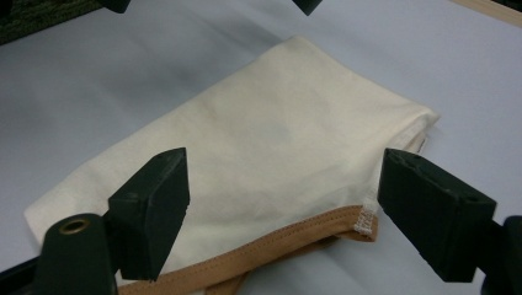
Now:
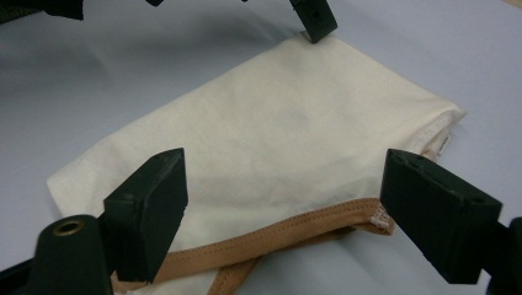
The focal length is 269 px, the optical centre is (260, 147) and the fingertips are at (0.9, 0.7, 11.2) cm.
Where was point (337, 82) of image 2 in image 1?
[316, 93]
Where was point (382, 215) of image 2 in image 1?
[364, 222]
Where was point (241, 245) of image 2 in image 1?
[226, 262]
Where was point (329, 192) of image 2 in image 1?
[312, 203]
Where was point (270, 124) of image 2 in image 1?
[251, 139]
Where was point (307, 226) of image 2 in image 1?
[291, 239]
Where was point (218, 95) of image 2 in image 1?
[198, 113]
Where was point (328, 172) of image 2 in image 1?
[310, 183]
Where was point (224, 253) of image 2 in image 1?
[209, 273]
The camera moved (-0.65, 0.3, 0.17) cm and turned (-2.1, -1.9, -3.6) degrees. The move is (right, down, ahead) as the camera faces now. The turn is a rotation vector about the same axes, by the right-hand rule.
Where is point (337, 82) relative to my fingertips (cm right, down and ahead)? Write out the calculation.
Match in image 1: (316, 93)
Lens distortion: small
Corrected for the turn = (316, 93) rotated by (2.1, 1.9, 3.6) degrees = (330, 86)
Parallax in x = 330 - 337 = -7 px, too small to triangulate
Estimated depth ≈ 20.9 cm
Right of the camera = (x - centre x) × depth / focal length = (337 - 260) × 20.9 / 269 = 6.0 cm
Down from the camera = (y - centre y) × depth / focal length = (82 - 147) × 20.9 / 269 = -5.1 cm
Offset = (right, down, depth) - fingertips = (6.0, -5.1, 20.9) - (0.9, 0.7, 11.2) = (5.1, -5.8, 9.7) cm
Would closing now pinch that exact spot? no
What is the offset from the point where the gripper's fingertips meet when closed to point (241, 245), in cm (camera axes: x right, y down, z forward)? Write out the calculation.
Match in image 1: (226, 262)
Lens distortion: small
Corrected for the turn = (226, 262) rotated by (2.1, 1.9, 3.6) degrees = (229, 248)
Parallax in x = 229 - 241 = -12 px
Pixels from centre = 229 - 260 = -31 px
Depth = (focal length × move right - pixels from centre × move ahead) / parallax = (269 × (-0.65) - (-31) × 0.17) / (-12) = (-174.85 - (-5.27)) / (-12) = -169.58 / (-12) = 14.1 cm
Right of the camera = (x - centre x) × depth / focal length = (241 - 260) × 14.1 / 269 = -1.0 cm
Down from the camera = (y - centre y) × depth / focal length = (245 - 147) × 14.1 / 269 = 5.1 cm
Offset = (right, down, depth) - fingertips = (-1.0, 5.1, 14.1) - (0.9, 0.7, 11.2) = (-1.9, 4.4, 2.9) cm
Would closing now pinch that exact spot? no
